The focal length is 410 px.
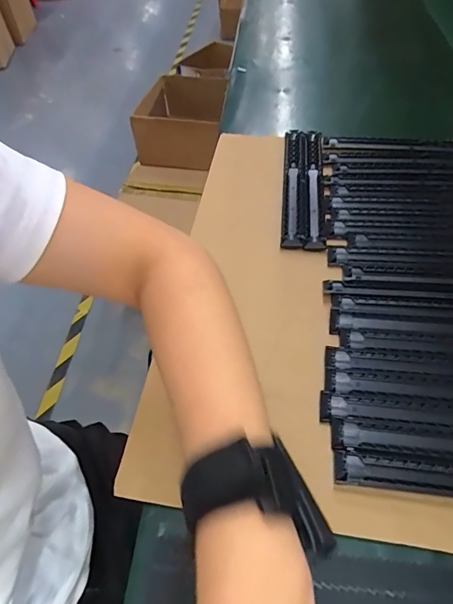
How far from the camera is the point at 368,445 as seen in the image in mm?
313

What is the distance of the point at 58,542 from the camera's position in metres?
0.327

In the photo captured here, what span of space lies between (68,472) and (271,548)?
271 millimetres

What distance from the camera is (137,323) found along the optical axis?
1.225m

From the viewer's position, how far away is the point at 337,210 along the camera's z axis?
0.483 metres

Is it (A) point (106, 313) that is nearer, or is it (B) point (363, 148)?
(B) point (363, 148)

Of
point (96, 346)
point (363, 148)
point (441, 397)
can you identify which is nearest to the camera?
point (441, 397)

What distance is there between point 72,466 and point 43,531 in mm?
67

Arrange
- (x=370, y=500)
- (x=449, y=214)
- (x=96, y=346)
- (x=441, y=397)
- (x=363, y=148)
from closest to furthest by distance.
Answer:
1. (x=370, y=500)
2. (x=441, y=397)
3. (x=449, y=214)
4. (x=363, y=148)
5. (x=96, y=346)

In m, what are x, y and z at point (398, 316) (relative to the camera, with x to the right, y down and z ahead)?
(0.162, 0.013, 0.383)

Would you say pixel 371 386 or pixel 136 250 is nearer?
pixel 136 250

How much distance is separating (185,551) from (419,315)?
0.283 metres

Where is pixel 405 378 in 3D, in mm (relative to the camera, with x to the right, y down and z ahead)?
(151, 65, 345)

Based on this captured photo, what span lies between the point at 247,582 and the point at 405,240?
1.270 feet

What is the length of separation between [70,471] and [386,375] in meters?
0.300

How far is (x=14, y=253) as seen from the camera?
0.216 metres

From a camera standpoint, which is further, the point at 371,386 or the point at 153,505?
the point at 371,386

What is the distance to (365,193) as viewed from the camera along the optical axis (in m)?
0.501

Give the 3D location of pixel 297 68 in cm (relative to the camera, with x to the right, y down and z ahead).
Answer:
(33.7, -110.5, 192.1)

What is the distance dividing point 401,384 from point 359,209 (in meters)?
0.229

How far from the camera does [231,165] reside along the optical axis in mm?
628

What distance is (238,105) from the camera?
0.721 meters

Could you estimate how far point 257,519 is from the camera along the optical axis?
0.174 metres
